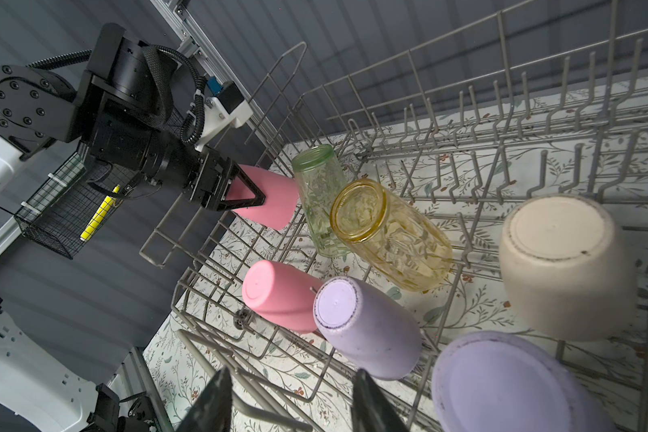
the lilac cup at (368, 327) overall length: 11.8 centimetres
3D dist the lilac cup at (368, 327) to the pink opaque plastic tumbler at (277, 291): 12.8 centimetres
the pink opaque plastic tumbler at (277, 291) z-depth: 32.7 centimetres
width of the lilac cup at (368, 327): 6.3 centimetres
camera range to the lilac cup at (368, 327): 22.9 centimetres
